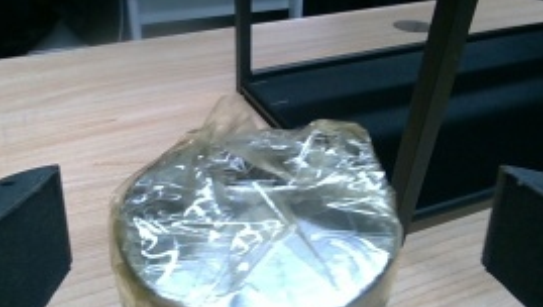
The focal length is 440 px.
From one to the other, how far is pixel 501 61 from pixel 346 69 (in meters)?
0.131

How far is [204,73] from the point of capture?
12.68 inches

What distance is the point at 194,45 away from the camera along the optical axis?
1.234 feet

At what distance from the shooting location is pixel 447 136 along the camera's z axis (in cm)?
24.8

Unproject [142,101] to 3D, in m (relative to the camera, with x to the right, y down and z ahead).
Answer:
(-0.083, -0.033, 0.277)

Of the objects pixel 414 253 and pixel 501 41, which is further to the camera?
pixel 501 41

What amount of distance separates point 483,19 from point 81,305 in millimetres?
488

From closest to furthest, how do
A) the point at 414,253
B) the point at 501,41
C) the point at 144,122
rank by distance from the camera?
1. the point at 414,253
2. the point at 144,122
3. the point at 501,41

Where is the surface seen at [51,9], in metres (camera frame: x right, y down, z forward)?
(-0.846, -0.556, 1.615)

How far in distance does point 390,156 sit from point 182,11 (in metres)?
1.599

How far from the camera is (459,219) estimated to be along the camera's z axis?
0.192 meters

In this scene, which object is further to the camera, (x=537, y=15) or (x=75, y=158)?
(x=537, y=15)

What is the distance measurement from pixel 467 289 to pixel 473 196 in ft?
0.179

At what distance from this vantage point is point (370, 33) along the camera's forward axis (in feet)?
1.398

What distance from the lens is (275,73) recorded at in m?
0.304

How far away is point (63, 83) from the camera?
0.981 feet

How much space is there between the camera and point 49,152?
0.222m

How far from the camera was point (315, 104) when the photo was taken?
268 millimetres

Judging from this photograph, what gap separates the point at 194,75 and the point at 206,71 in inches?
0.48

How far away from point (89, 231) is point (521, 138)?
22.6cm

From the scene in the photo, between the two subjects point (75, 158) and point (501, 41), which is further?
point (501, 41)

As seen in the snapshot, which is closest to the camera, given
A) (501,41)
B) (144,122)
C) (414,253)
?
(414,253)

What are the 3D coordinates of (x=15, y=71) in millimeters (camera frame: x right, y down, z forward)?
(-195, -62, 316)
